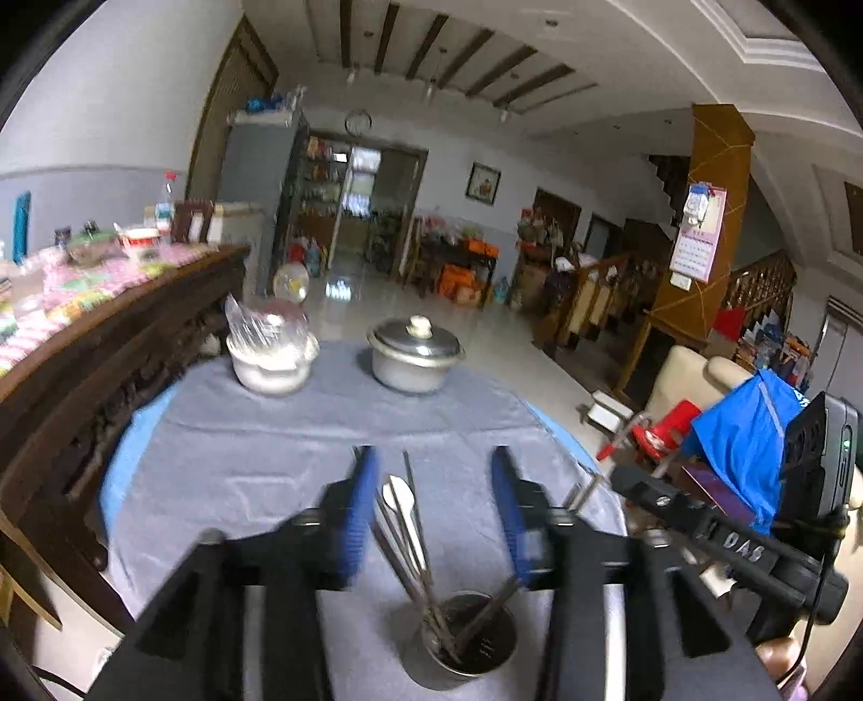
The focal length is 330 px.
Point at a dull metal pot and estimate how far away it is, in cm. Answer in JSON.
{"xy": [416, 362], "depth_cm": 66.7}
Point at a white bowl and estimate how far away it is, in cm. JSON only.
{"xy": [270, 367], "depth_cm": 53.2}
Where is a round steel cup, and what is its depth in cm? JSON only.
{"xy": [461, 645], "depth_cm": 22.0}
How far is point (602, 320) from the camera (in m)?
3.379
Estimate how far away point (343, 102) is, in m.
3.378
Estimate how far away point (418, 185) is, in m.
4.271
